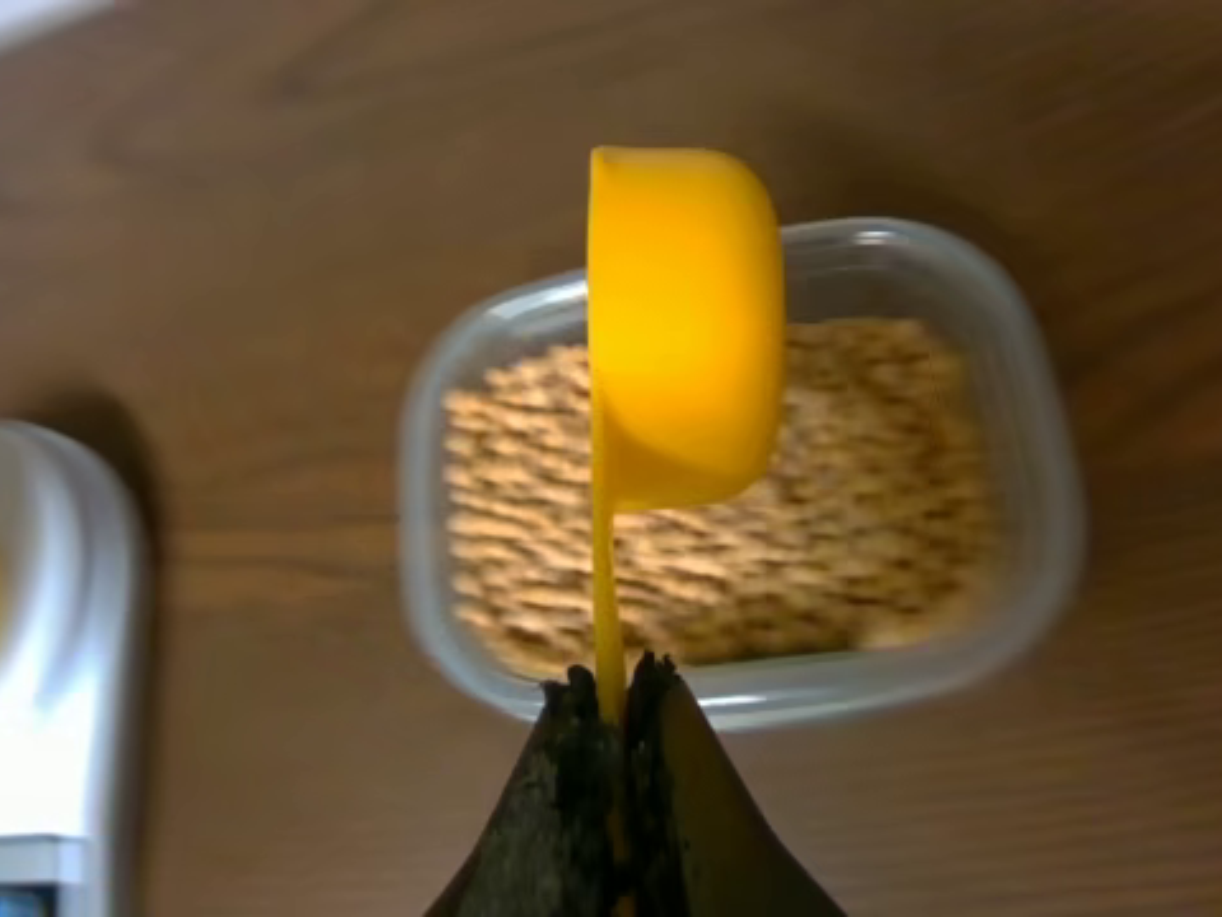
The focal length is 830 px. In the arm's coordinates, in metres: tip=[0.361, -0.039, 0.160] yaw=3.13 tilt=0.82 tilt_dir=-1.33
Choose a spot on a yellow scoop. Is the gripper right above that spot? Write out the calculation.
Yellow scoop: pixel (686, 258)
Where the gripper would land: (744, 758)
Gap right in the image ≈ 0.012 m (measured parallel to the ground, though from here the point appears left of the landing spot)
Gap up in the image ≈ 0.066 m
Image right, in the arm's axes = (cos(yaw), sin(yaw)) = (cos(3.13), sin(3.13)) = (-1.000, 0.012)
Image up, in the arm's axes = (-sin(yaw), cos(yaw)) = (-0.012, -1.000)
Move = gap right · image right + gap up · image up = 0.012 · (-1.000, 0.012) + 0.066 · (-0.012, -1.000) = (-0.013, -0.066) m
Goal = tip + move = (0.361, -0.039) + (-0.013, -0.066) = (0.348, -0.105) m
Length of the move = √((-0.013)² + (-0.066)²) = 0.067 m
Lined up (within 0.02 m)? 0.067 ≥ 0.02, so no
